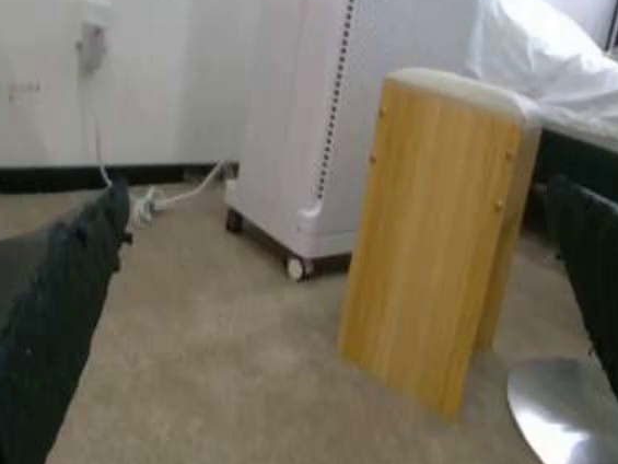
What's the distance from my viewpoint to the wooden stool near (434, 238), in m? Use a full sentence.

The wooden stool near (434, 238) has a depth from the camera of 0.896 metres.

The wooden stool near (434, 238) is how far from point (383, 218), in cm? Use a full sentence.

The Euclidean distance from point (383, 218) to the wooden stool near (434, 238) measures 9.5 centimetres.

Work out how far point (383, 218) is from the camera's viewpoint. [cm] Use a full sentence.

In this image, the depth of point (383, 218) is roughly 94.1 centimetres.

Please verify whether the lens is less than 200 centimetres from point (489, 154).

Yes

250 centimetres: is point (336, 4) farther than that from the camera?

No

